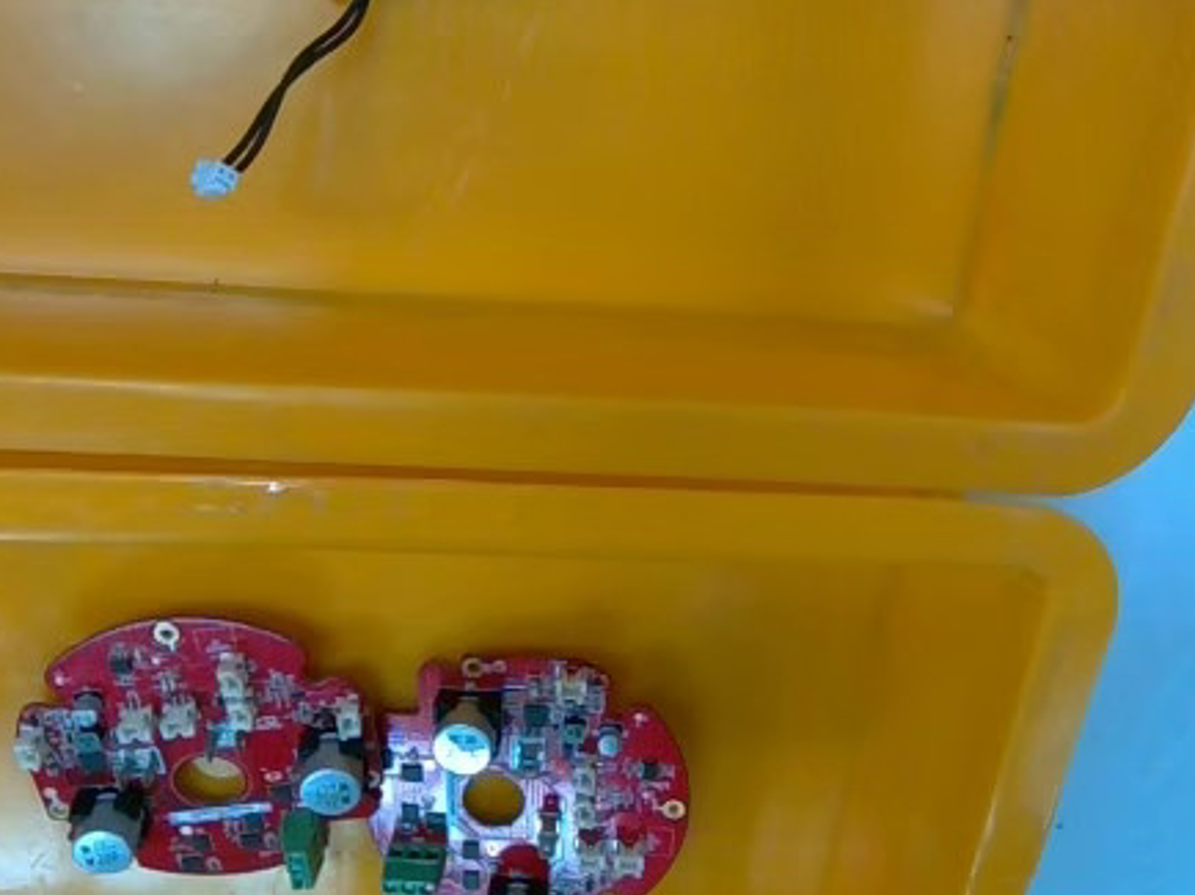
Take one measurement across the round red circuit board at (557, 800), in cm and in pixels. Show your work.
Real span ~ 8.5 cm
Edges: (385, 757), (685, 832)
Span in the image = sqrt((685 - 385)**2 + (832 - 757)**2) = 309 px
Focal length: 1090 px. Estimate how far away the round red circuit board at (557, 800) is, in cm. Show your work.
Distance = focal length * real span / span in the image = 1090 * 8.5 / 309 = 30.0 cm
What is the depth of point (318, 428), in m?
0.199
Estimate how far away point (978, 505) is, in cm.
21.5
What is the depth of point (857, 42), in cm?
23.9
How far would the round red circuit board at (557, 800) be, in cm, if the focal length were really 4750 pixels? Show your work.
Distance = focal length * real span / span in the image = 4750 * 8.5 / 309 = 130.7 cm
